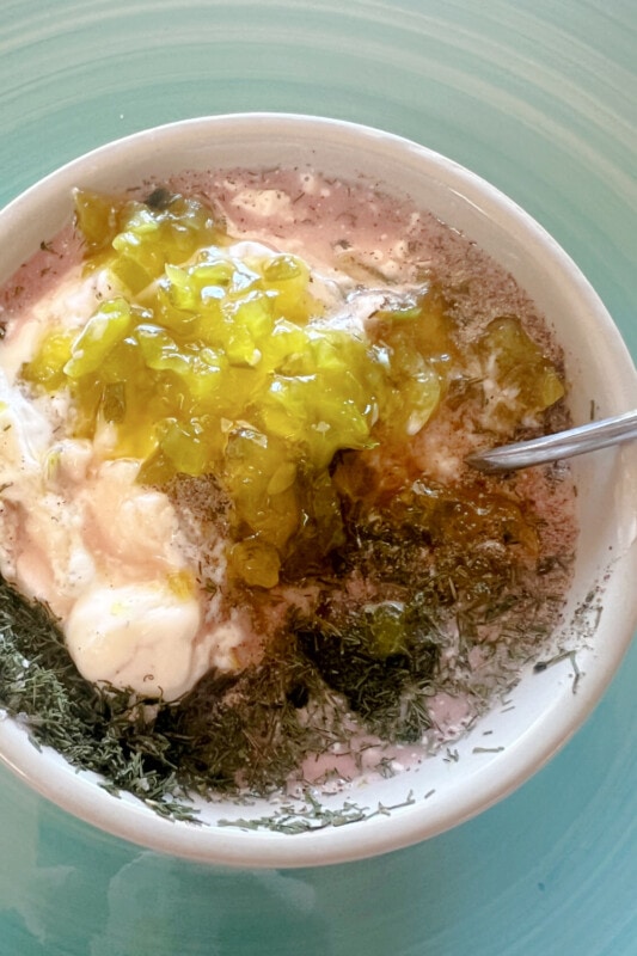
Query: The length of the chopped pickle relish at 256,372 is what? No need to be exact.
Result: approximately 0.08 m
